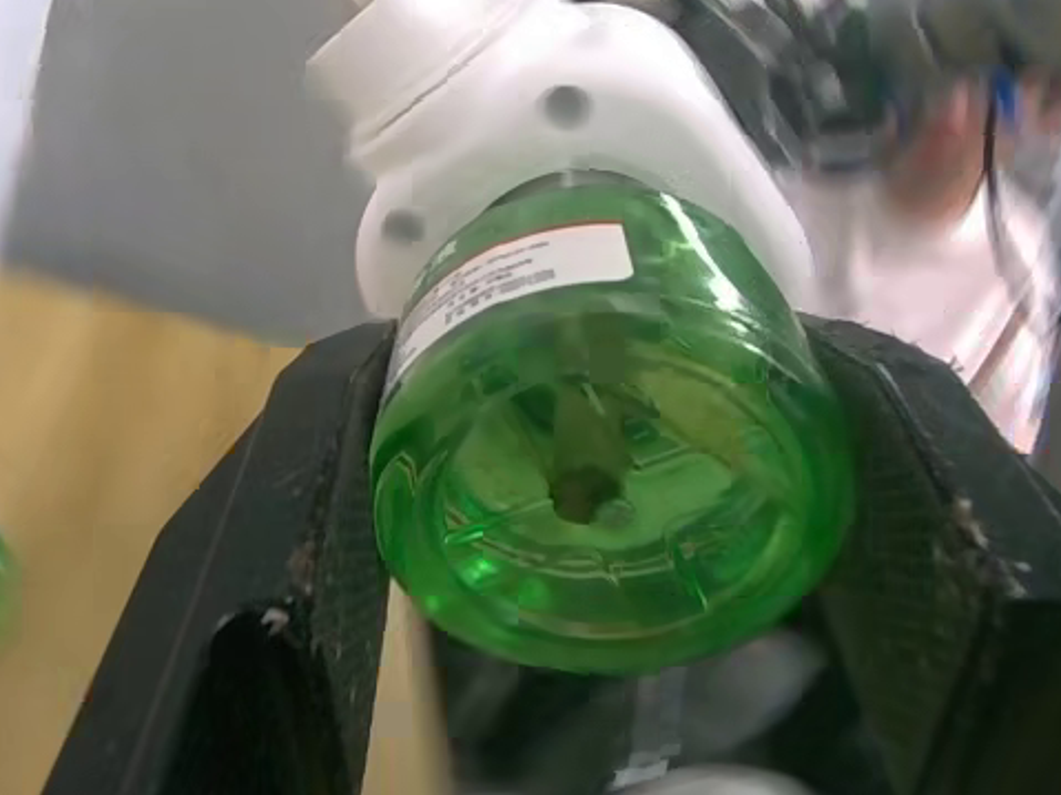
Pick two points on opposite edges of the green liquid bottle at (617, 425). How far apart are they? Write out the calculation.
Physical size ≈ 4.0 cm
Endpoints: (377, 425), (842, 425)
Size in pixels = 842 − 377 = 465 px
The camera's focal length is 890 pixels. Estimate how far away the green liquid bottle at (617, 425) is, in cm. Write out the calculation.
Distance from the camera = focal length × physical size / size in pixels = 890 × 4.0 / 465 = 7.7 cm
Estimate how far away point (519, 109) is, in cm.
10.7
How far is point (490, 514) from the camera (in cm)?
8.2
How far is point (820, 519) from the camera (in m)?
0.077
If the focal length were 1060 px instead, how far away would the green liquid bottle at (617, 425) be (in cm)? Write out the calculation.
Distance from the camera = focal length × physical size / size in pixels = 1060 × 4.0 / 465 = 9.1 cm
